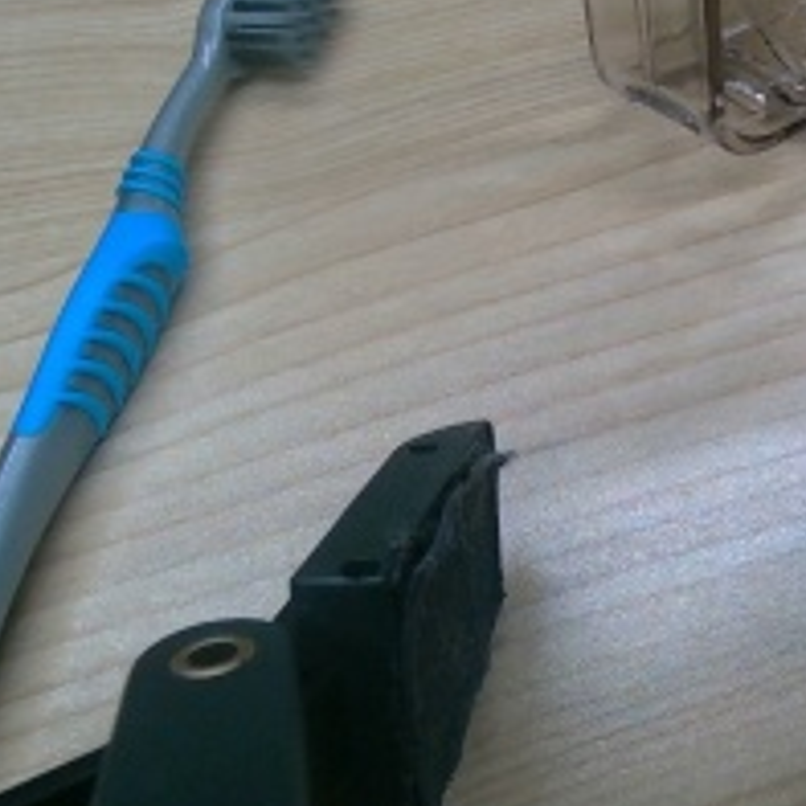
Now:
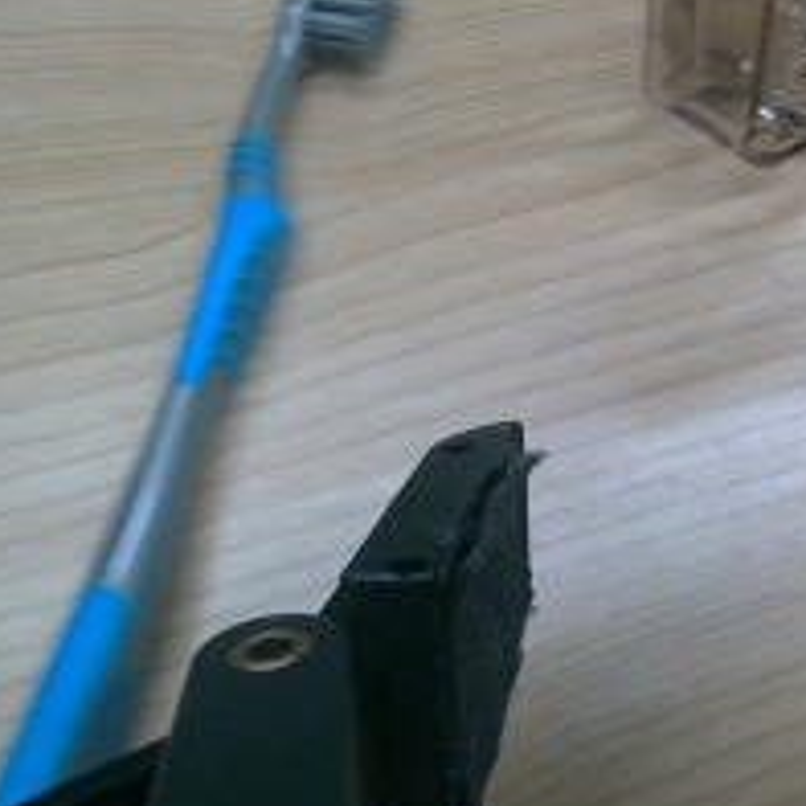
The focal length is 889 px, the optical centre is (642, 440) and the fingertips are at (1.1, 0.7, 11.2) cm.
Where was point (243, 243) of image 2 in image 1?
[114, 269]
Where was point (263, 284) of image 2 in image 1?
[136, 315]
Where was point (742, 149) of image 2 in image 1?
[711, 131]
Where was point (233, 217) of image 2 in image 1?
[109, 241]
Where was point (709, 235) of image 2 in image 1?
[688, 239]
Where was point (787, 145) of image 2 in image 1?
[777, 127]
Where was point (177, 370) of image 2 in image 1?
[17, 420]
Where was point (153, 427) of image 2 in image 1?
out of view
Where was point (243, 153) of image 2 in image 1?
[138, 171]
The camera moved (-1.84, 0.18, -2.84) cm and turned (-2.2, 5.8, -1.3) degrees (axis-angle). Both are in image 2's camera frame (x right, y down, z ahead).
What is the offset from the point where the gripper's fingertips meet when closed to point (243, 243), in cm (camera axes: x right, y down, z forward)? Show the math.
Match in image 1: (114, 269)
Lens distortion: small
With the camera's turn undone = (114, 269) rotated by (2.2, -5.8, 1.3) degrees = (-17, 206)
Parallax in x = -17 − 243 = -260 px
Pixels from centre = -17 − 642 = -659 px
Depth = (focal length × move right − pixels from centre × move ahead) / parallax = (889 × (-1.84) − (-659) × (-2.84)) / (-260) = (-1635.76 − 1871.56) / (-260) = -3507.32 / (-260) = 13.5 cm
Right of the camera = (x − centre x) × depth / focal length = (243 − 642) × 13.5 / 889 = -6.1 cm
Down from the camera = (y − centre y) × depth / focal length = (243 − 440) × 13.5 / 889 = -3.0 cm
From the fingertips = (right, down, depth) − fingertips = (-6.1, -3.0, 13.5) − (1.1, 0.7, 11.2) = (-7.2, -3.7, 2.3) cm
Would the fingertips close on that exact spot? no
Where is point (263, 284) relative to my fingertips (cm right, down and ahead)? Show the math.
Match in image 1: (136, 315)
Lens distortion: small
With the camera's turn undone = (136, 315) rotated by (2.2, -5.8, 1.3) degrees = (9, 257)
Parallax in x = 9 − 263 = -254 px
Pixels from centre = 9 − 642 = -633 px
Depth = (focal length × move right − pixels from centre × move ahead) / parallax = (889 × (-1.84) − (-633) × (-2.84)) / (-254) = (-1635.76 − 1797.72) / (-254) = -3433.48 / (-254) = 13.5 cm
Right of the camera = (x − centre x) × depth / focal length = (263 − 642) × 13.5 / 889 = -5.8 cm
Down from the camera = (y − centre y) × depth / focal length = (284 − 440) × 13.5 / 889 = -2.4 cm
From the fingertips = (right, down, depth) − fingertips = (-5.8, -2.4, 13.5) − (1.1, 0.7, 11.2) = (-6.9, -3.1, 2.3) cm
Would the fingertips close on that exact spot? no
